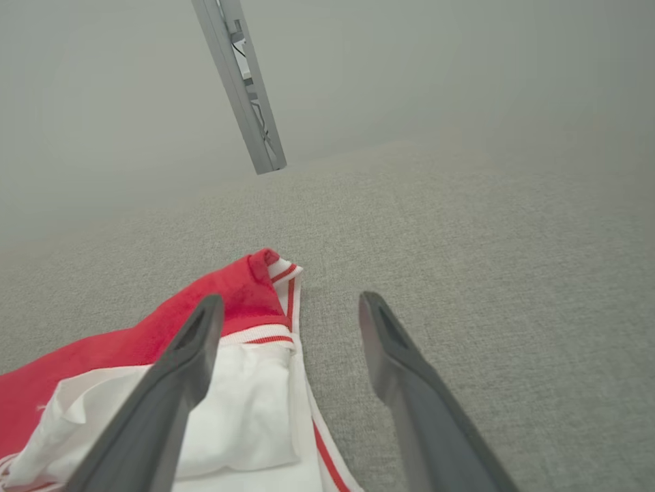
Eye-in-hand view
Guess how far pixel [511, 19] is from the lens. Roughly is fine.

58 cm

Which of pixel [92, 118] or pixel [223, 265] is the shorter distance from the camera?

pixel [223, 265]

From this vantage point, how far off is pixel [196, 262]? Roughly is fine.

27 cm

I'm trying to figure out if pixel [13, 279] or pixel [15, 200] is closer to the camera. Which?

pixel [13, 279]

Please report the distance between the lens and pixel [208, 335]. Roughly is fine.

8 cm

